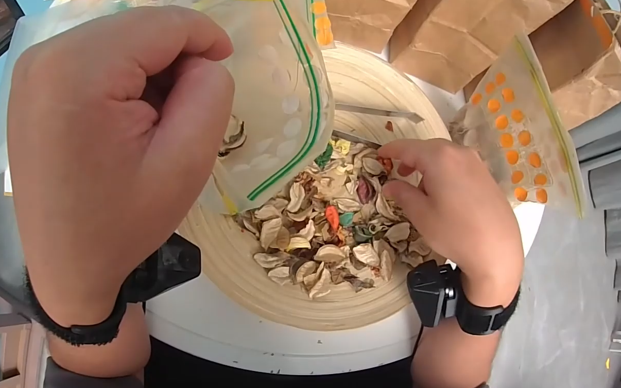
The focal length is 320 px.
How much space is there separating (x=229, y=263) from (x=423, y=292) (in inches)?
6.37

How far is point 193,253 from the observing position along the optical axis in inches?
6.56

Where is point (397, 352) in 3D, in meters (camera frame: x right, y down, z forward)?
(0.099, 0.175, 0.313)

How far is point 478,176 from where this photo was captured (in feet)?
0.663

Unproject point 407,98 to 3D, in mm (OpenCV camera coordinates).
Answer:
(110, -110, 338)

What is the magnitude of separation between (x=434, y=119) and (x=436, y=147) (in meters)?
0.135

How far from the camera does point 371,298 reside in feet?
0.915

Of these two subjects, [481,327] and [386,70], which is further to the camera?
[386,70]

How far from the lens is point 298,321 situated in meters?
0.254

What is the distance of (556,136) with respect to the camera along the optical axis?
0.213 meters

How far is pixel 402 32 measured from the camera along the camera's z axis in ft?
1.168

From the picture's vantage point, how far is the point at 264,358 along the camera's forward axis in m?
0.281

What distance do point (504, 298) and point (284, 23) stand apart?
0.251 meters

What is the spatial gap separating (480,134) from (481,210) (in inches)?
6.15

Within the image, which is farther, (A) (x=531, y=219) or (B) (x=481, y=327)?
(A) (x=531, y=219)

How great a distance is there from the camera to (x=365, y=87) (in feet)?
1.112

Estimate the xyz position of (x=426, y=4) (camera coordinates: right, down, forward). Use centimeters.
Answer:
(13.0, -21.6, 29.3)

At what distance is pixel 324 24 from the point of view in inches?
10.13

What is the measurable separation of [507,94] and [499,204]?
0.138 metres

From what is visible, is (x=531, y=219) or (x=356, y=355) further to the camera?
(x=531, y=219)

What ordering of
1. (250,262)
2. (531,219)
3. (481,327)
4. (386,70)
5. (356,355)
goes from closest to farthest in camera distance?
1. (481,327)
2. (250,262)
3. (356,355)
4. (386,70)
5. (531,219)

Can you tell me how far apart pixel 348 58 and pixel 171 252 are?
0.922 feet

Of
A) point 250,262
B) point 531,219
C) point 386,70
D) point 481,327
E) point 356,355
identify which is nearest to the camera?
point 481,327
